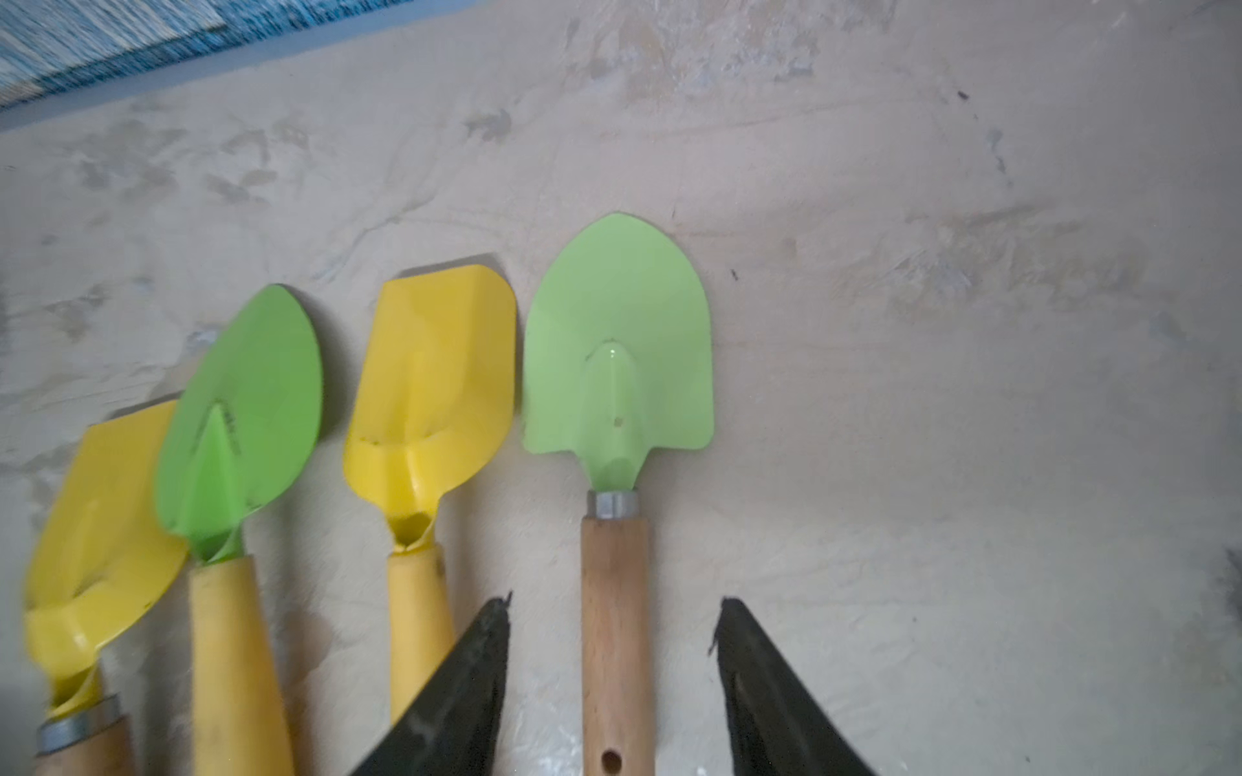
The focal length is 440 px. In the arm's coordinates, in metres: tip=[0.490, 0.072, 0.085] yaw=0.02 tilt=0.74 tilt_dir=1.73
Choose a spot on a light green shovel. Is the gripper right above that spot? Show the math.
Light green shovel: pixel (617, 348)
Where the gripper would land: (633, 598)
Offset right in the picture ~ -0.006 m
Offset up in the picture ~ 0.078 m
Picture right, in the arm's axes = (cos(yaw), sin(yaw)) = (cos(0.02), sin(0.02)) = (1.000, 0.020)
Picture up, in the arm's axes = (-sin(yaw), cos(yaw)) = (-0.020, 1.000)
Move = offset right * picture right + offset up * picture up = -0.006 * (1.000, 0.020) + 0.078 * (-0.020, 1.000) = (-0.008, 0.078) m
Target = tip + move = (0.490, 0.072) + (-0.008, 0.078) = (0.482, 0.150) m
Length of the move = sqrt((-0.008)**2 + 0.078**2) = 0.078 m
Lined up (within 0.02 m)? 0.078 >= 0.02, so no
